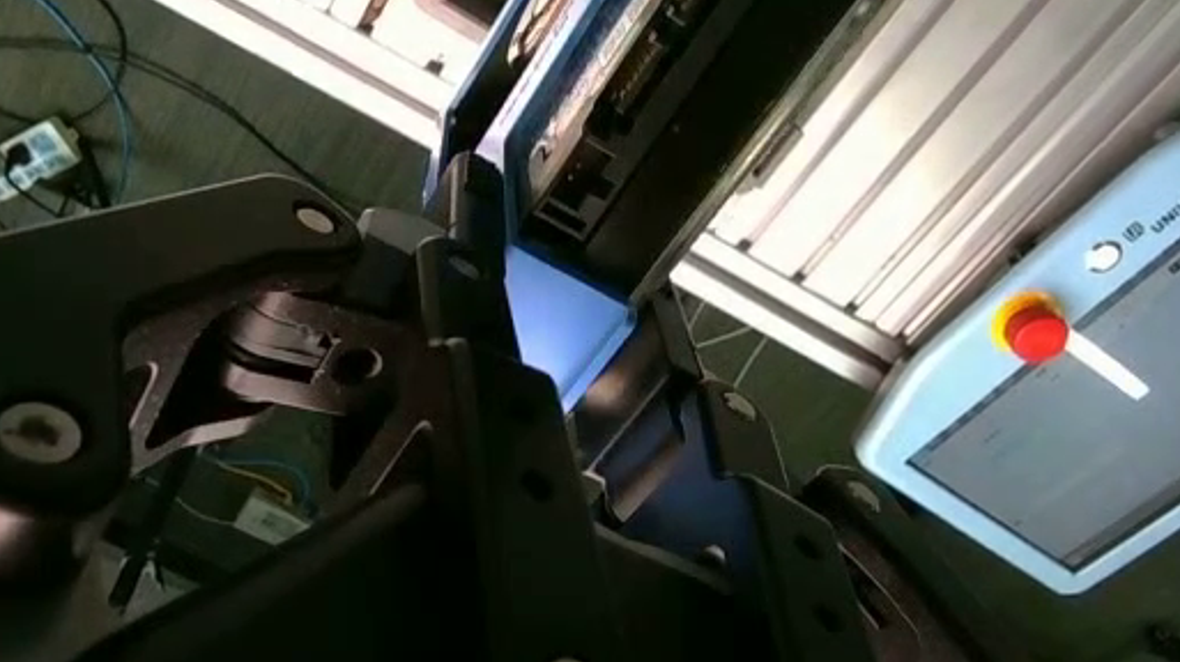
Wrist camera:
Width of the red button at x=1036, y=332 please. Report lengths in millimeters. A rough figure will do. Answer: ~28 mm
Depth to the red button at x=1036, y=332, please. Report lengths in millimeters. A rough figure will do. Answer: ~474 mm
